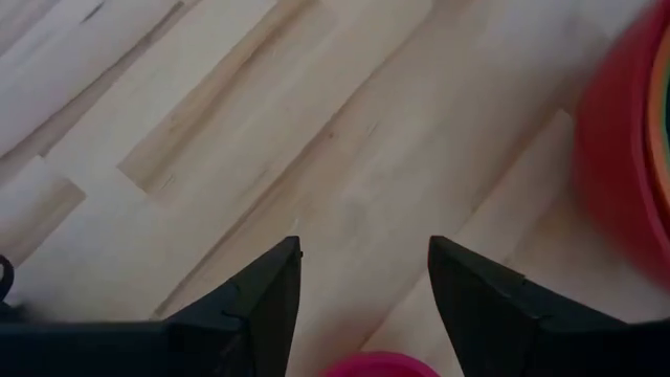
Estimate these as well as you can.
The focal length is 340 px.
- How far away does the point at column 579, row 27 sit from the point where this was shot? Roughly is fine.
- The depth is 12 inches.
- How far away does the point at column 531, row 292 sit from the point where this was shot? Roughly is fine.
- The depth is 3 inches.
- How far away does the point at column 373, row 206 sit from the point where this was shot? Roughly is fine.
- The depth is 11 inches.
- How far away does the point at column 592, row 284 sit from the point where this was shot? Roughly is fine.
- The depth is 12 inches.
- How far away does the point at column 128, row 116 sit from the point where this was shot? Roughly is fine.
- The depth is 10 inches.
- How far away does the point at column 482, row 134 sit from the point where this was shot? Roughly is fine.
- The depth is 11 inches.
